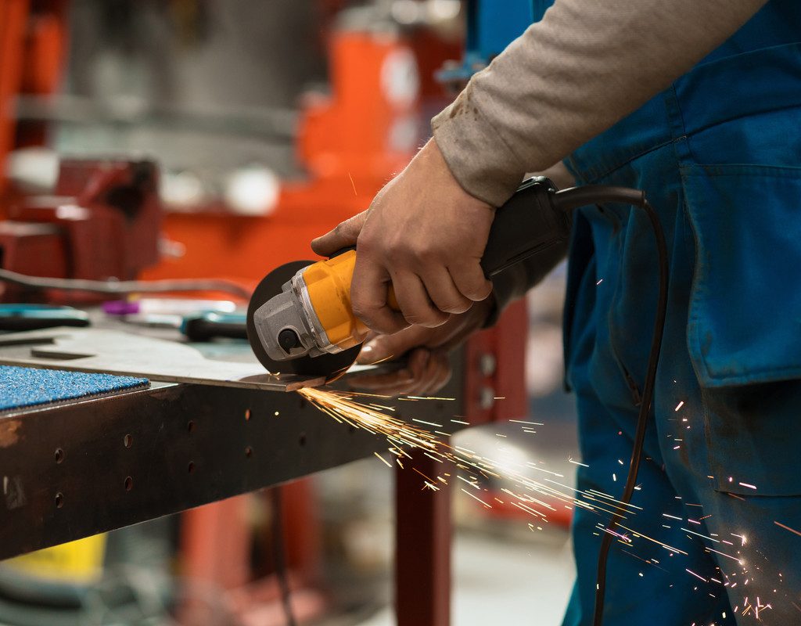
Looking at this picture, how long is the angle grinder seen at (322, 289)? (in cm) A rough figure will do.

28

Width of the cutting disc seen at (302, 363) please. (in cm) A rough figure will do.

10

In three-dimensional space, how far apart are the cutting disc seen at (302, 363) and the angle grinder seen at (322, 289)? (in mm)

85

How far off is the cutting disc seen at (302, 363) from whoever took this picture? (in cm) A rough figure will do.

112

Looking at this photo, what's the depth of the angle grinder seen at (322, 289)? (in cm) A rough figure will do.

106

